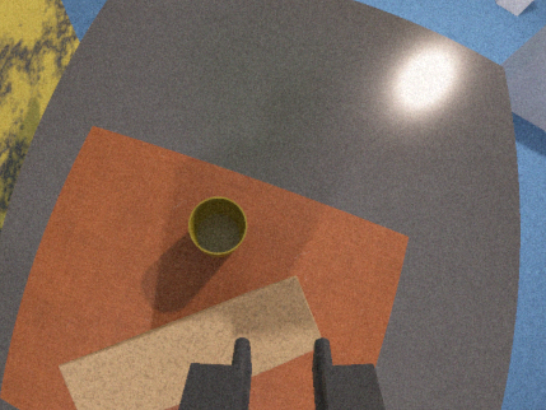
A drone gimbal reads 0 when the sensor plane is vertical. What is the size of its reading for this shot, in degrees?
72
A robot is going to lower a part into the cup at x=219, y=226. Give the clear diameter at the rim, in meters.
0.055
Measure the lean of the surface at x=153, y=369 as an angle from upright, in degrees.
90
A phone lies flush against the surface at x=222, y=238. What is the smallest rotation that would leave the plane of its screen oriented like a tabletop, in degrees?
0
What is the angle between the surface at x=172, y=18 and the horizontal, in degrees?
0
